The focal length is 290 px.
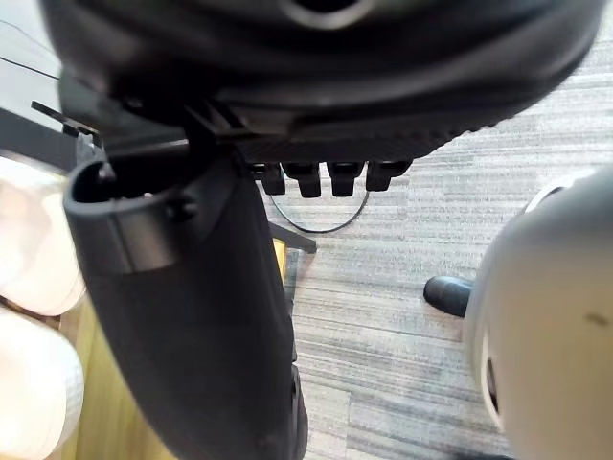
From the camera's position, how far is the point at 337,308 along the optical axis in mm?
593

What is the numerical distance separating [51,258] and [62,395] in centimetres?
8.1

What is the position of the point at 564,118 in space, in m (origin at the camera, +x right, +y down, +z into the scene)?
(0.452, -0.208, 0.511)

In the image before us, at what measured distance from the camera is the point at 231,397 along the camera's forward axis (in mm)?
61

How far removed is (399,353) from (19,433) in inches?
20.37

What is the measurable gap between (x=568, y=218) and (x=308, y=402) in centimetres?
58.6

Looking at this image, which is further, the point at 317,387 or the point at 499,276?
the point at 317,387

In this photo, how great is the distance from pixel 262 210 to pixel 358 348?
55.2cm

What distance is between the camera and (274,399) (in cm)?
7.1

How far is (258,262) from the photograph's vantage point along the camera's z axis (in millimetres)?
64

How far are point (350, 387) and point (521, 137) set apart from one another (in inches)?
22.40

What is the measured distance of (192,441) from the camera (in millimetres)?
60

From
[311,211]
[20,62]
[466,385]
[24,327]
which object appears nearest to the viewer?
[24,327]

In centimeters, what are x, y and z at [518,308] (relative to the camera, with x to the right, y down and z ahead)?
(9.8, 3.5, 13.6)

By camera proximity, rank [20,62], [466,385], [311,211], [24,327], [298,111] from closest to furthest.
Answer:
[298,111], [24,327], [466,385], [311,211], [20,62]

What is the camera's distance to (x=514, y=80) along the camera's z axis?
43 mm

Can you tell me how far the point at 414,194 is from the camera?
577 millimetres

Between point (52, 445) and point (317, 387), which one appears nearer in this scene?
point (52, 445)

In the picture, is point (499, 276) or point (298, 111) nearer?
point (298, 111)

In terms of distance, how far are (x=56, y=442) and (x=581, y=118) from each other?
78.1 cm

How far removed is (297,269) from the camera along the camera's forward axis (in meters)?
0.636

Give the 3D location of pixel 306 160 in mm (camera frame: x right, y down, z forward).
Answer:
(-1, -18, 72)

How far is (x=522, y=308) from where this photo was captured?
0.441 ft
